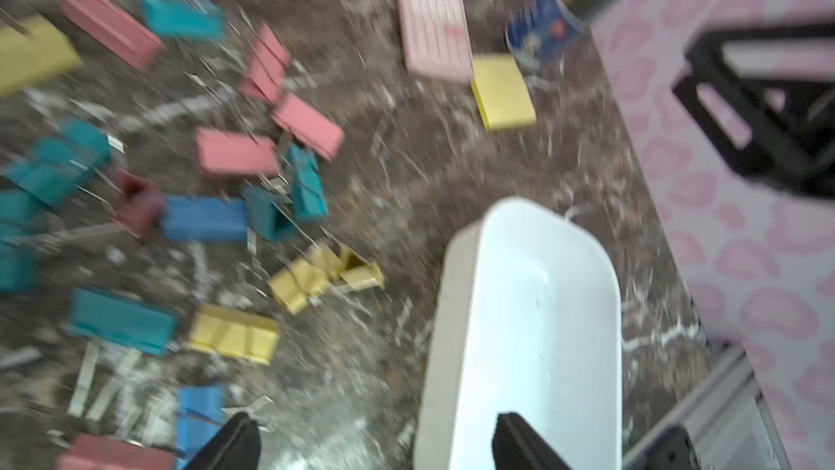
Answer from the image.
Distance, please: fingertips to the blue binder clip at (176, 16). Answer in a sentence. The gap between the jaw tips and the blue binder clip at (176, 16) is about 0.288 m.
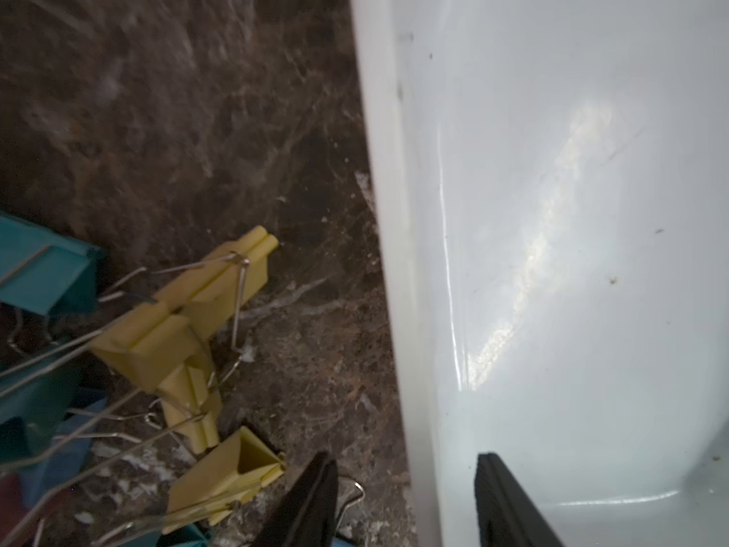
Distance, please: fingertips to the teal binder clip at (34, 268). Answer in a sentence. The gap between the jaw tips and the teal binder clip at (34, 268) is about 0.142 m.
